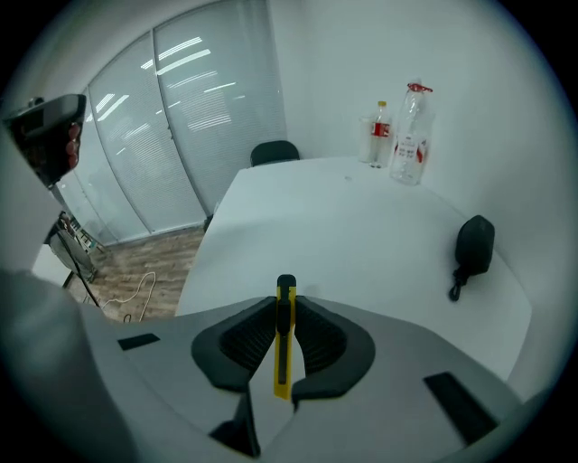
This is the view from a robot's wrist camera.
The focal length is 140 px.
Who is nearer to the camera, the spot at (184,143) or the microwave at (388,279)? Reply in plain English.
This photo doesn't show any microwave.
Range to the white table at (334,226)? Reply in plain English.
Looks like 25.0cm.
